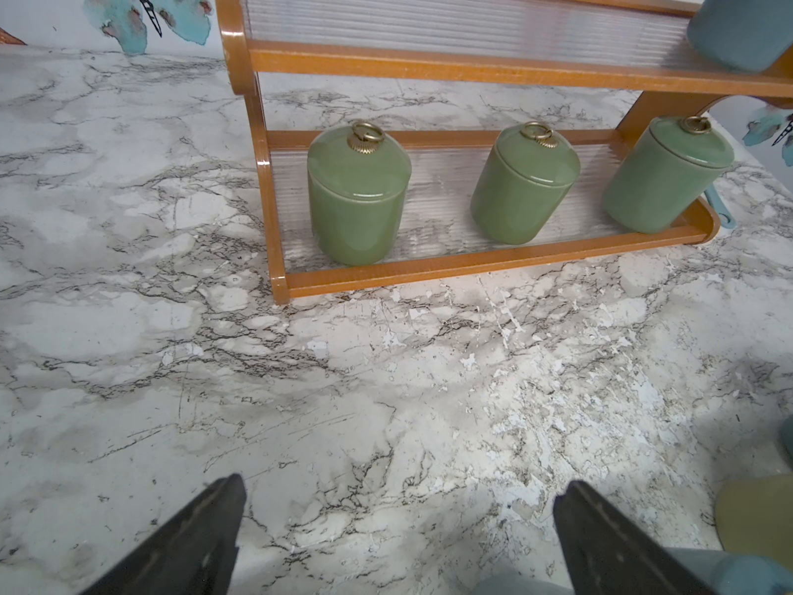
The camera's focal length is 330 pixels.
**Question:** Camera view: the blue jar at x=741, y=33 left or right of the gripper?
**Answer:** Right.

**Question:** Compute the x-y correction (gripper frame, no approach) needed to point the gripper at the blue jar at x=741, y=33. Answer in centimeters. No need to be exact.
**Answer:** 27 cm to the right, 15 cm up.

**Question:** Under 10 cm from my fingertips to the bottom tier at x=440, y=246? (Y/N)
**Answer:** N.

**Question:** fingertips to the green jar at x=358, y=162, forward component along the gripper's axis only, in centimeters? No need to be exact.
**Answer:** 18 cm.

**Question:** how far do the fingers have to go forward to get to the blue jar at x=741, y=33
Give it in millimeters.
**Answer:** 262 mm.

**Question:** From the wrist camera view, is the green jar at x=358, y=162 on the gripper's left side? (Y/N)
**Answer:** Y.

